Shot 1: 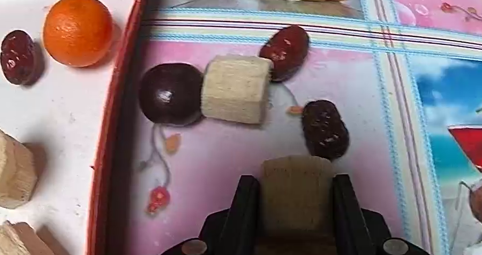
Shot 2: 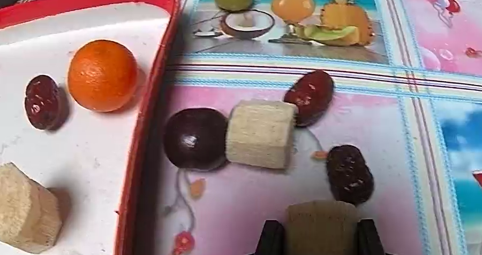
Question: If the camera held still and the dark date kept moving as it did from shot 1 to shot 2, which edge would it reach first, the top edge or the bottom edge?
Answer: The bottom edge.

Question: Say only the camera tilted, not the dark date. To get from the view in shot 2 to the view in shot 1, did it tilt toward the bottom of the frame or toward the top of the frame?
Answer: Toward the bottom of the frame.

